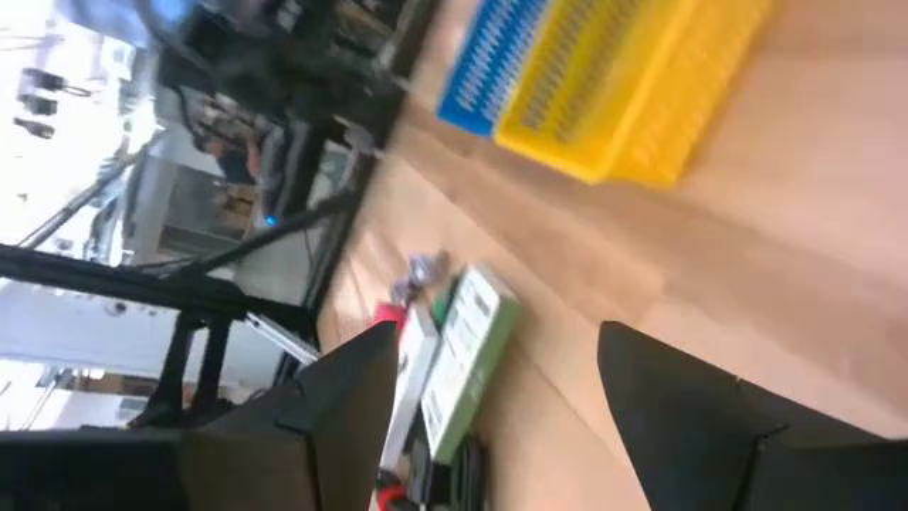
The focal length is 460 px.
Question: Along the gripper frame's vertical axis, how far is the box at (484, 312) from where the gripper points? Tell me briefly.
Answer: It's 0.080 m down in the gripper's frame.

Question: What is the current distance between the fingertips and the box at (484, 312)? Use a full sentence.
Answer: Distance from the claw tips to the box at (484, 312) is estimated at 0.186 m.

